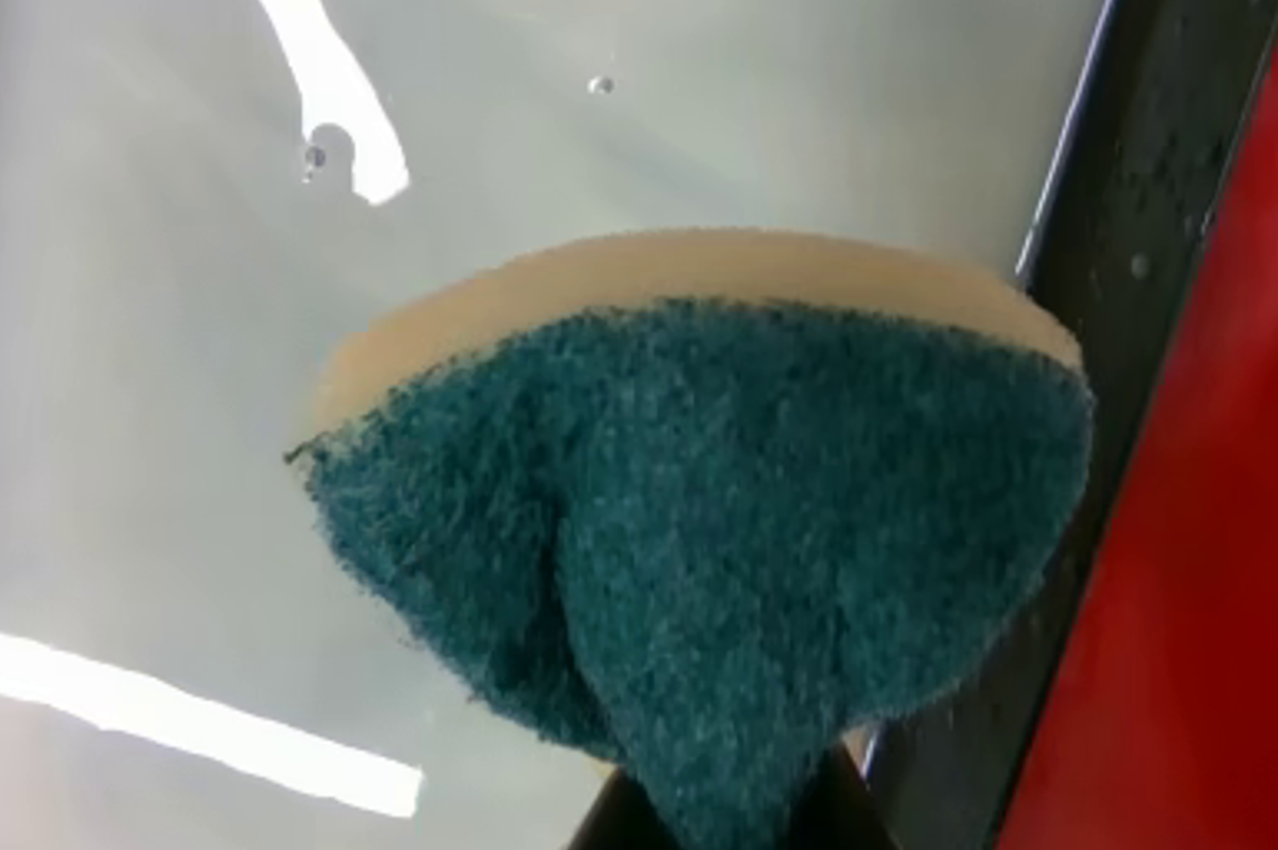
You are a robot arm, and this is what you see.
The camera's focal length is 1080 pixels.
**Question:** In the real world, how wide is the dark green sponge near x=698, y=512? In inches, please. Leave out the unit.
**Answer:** 1.6

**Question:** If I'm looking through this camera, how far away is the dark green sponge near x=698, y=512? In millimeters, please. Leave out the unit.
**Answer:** 74

